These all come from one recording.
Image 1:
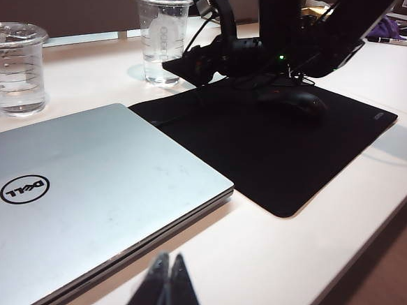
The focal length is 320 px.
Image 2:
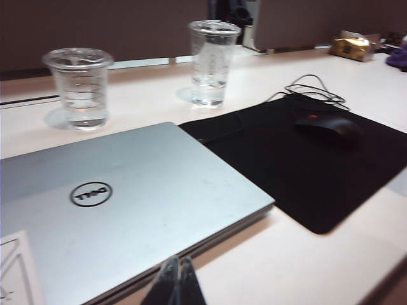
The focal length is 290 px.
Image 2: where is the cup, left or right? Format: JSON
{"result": "left"}
